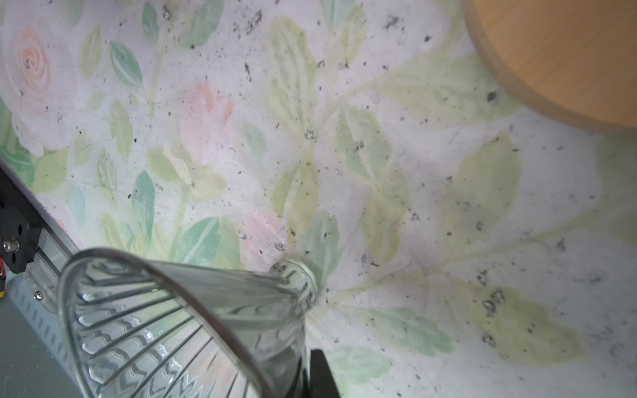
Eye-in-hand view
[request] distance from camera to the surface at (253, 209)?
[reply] 15.1 centimetres
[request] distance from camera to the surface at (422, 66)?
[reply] 12.0 centimetres
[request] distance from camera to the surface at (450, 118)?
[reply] 11.8 centimetres
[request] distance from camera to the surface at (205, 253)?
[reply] 16.4 centimetres
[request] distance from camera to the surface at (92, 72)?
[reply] 17.9 centimetres
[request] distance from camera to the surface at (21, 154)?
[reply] 21.5 centimetres
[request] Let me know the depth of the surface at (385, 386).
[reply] 13.7 centimetres
